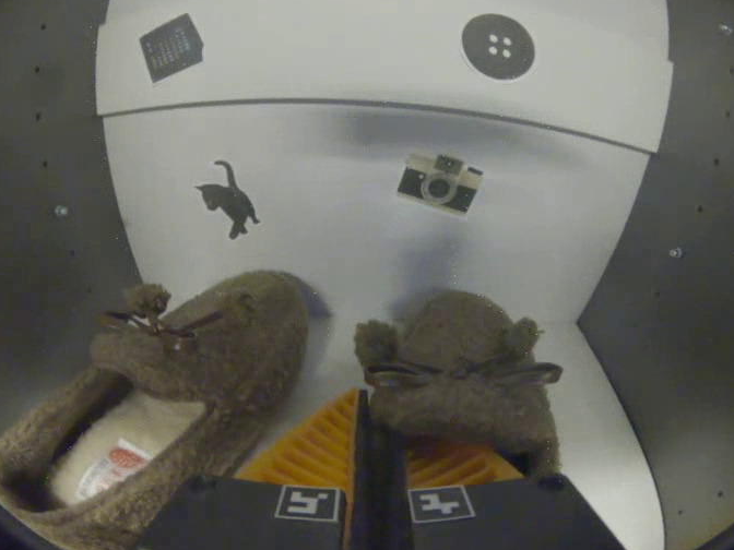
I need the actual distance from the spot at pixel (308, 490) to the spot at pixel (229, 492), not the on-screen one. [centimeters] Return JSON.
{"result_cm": 2.0}
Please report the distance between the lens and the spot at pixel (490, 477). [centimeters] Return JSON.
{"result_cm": 8.0}
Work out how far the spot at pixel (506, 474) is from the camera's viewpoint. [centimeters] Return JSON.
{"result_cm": 8.1}
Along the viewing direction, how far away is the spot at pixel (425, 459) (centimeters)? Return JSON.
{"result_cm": 9.8}
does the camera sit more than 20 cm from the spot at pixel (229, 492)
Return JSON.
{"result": false}
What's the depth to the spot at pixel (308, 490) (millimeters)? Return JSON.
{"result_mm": 70}
